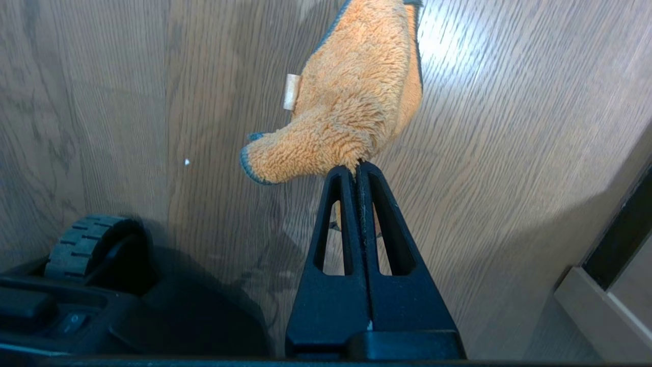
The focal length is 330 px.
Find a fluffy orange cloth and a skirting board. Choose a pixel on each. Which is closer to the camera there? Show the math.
Fluffy orange cloth: pixel (358, 100), depth ≈ 14.9 cm
Skirting board: pixel (619, 335), depth ≈ 38.4 cm
Depths: 14.9 < 38.4
Closer to the camera: fluffy orange cloth
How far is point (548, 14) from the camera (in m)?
0.36
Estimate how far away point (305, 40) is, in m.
0.39
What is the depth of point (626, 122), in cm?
40.4
